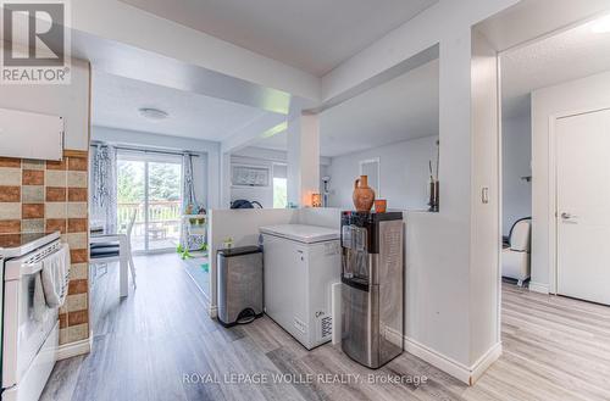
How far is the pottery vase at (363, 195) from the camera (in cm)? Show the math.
Endpoints: (364, 175), (363, 211)
True span ≈ 28.0 cm
Span in pixels = √((364 - 363)² + (211 - 175)²) = 36 px
Focal length ≈ 250 px
Depth = focal length · true span / span in pixels = 250 · 28.0 / 36 = 194.4 cm
